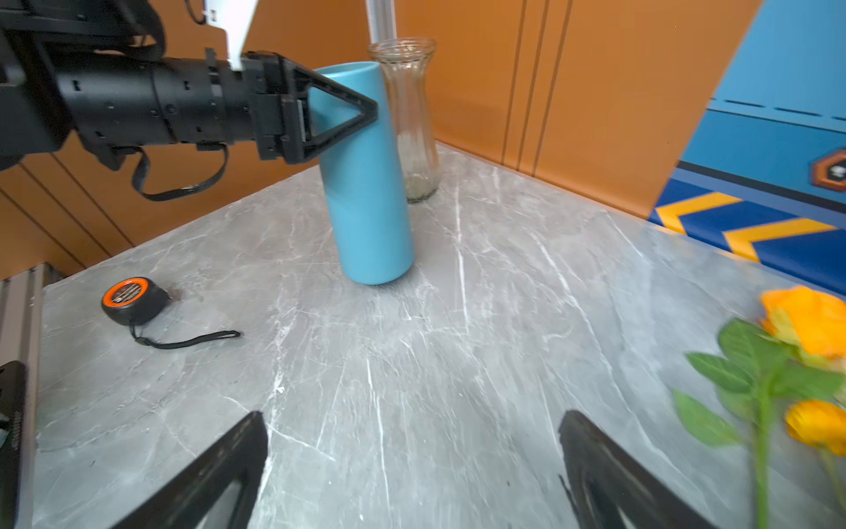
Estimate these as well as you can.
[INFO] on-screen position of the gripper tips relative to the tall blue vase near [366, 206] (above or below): below
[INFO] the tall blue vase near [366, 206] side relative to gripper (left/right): left
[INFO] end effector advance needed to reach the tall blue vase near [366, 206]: 0.24 meters
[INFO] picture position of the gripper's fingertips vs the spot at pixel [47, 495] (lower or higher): higher
